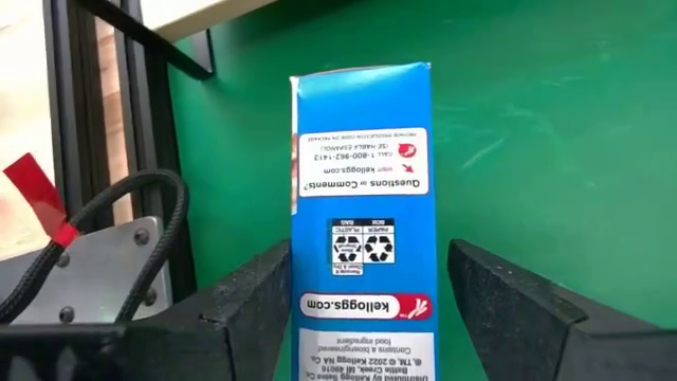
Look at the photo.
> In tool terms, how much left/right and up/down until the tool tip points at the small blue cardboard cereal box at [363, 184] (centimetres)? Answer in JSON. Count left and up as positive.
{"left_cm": 0.4, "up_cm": 2.7}
